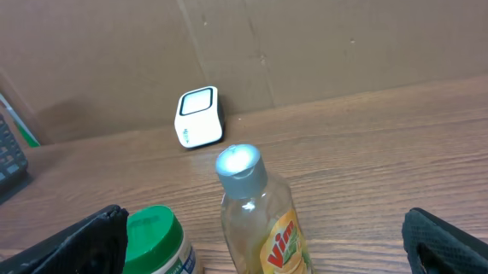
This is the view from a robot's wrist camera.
The bottle at (261, 225) appears at a camera distance of 185 mm.
The horizontal and vertical correction to target the bottle at (261, 225) is 7 mm to the left and 71 mm down.
